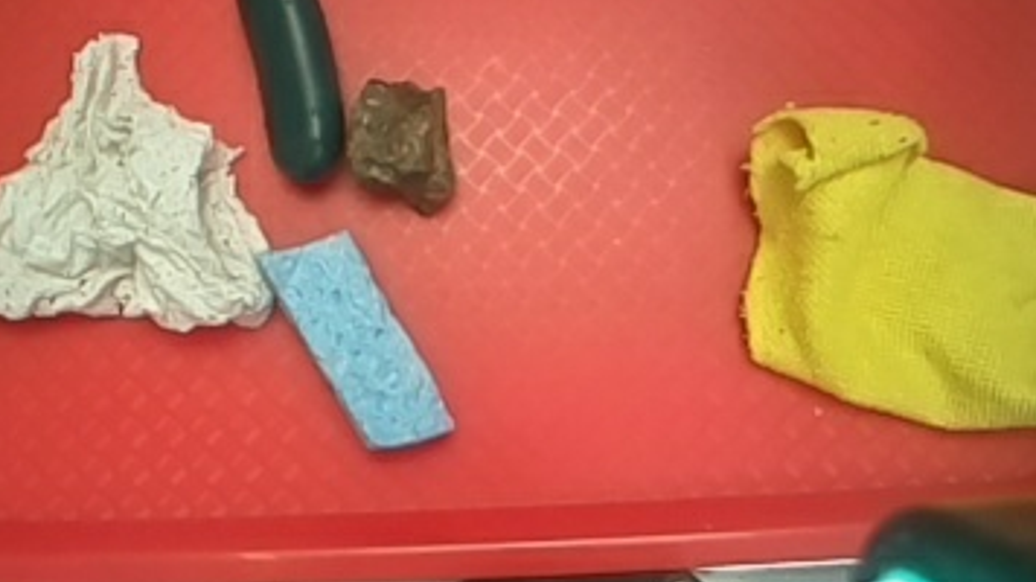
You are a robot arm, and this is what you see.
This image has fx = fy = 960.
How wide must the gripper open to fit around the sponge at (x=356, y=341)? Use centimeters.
3
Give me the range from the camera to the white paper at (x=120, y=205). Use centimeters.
28
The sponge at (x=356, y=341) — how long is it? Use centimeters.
7
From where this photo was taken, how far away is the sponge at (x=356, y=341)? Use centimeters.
28
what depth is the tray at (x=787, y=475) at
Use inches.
11
